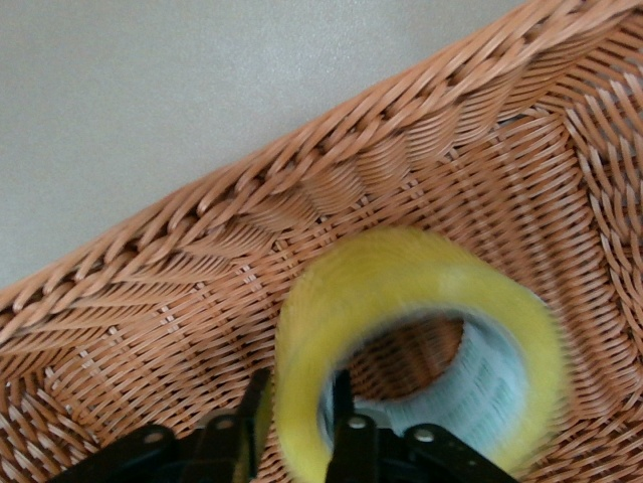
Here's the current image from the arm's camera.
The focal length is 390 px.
- Has the tape at column 402, row 273 got more than 93 mm of space between it and the camera? Return a boolean.
- true
- what's the real distance point column 93, row 152 to the tape at column 402, row 273
- 143 mm
- What's the depth to point column 93, row 152?
- 171 mm
- Estimate how far from the lens point column 360, row 74 is.
- 167 mm
- What depth does the camera see point column 588, row 428 at?
- 212 mm
- Could you estimate how far point column 462, row 338 is from the camera?
- 197 mm
- Need depth of point column 315, row 105 from the camera.
- 169 mm
- Looking at this photo, what's the depth of point column 353, row 152?
- 118 mm
